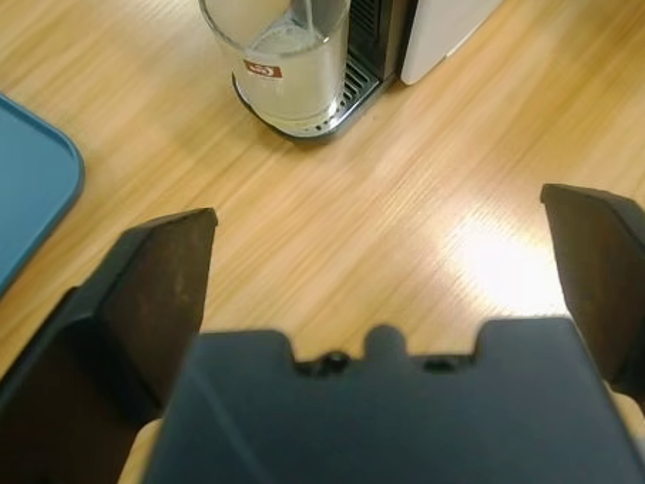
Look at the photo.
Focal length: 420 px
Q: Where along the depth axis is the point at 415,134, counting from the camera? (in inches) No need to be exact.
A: 12 inches.
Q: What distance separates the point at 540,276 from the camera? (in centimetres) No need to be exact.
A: 28 centimetres.
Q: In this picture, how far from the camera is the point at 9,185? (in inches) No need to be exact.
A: 12 inches.
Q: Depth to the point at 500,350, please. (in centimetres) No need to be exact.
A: 5 centimetres.
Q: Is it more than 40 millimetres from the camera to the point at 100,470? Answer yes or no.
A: Yes.
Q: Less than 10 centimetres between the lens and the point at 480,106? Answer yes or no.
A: No.
